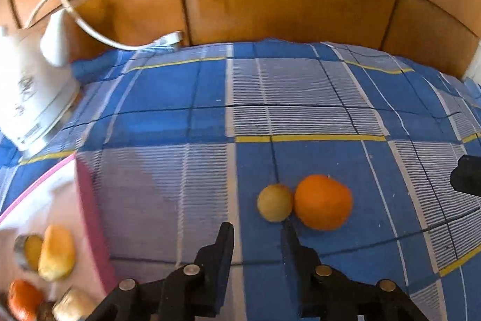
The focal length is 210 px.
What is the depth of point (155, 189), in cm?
16.3
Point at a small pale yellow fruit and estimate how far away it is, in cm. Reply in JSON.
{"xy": [275, 198], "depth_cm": 14.3}
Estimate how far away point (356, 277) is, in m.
0.133
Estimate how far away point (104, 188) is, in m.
0.159
